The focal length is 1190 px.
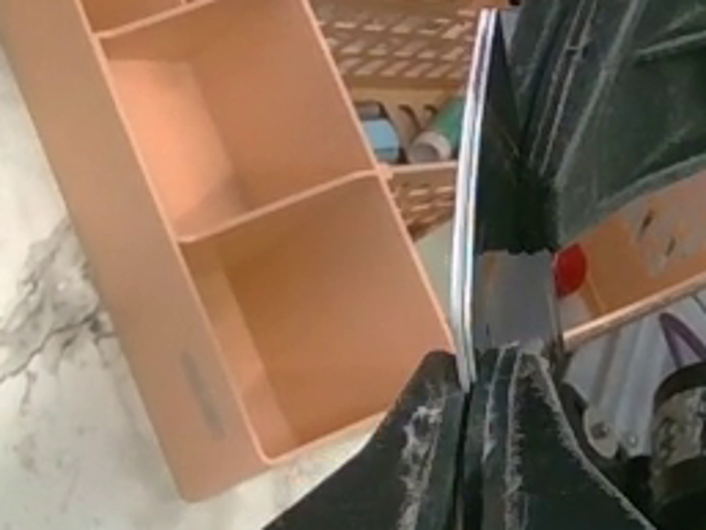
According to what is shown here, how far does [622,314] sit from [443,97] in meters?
0.194

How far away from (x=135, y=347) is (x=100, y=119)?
3.18 inches

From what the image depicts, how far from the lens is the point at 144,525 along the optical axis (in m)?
0.416

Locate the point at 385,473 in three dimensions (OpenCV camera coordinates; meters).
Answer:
(0.003, 0.018, 0.102)

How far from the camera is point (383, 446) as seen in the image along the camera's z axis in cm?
11.0

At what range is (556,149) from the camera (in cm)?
17.6

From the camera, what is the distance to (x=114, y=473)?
1.369 ft

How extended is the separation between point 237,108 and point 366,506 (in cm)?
38.8

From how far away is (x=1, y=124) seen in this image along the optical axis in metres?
0.445

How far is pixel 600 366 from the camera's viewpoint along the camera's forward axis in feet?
2.211

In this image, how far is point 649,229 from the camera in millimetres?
648

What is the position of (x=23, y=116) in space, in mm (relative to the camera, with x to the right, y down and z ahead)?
(-117, -54, 453)

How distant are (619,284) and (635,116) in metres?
0.472

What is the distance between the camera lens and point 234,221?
16.81 inches

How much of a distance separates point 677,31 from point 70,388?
0.901 feet

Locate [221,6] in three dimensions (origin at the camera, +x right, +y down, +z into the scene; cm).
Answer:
(-4.6, -9.4, 44.5)

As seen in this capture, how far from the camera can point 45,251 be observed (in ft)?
1.424
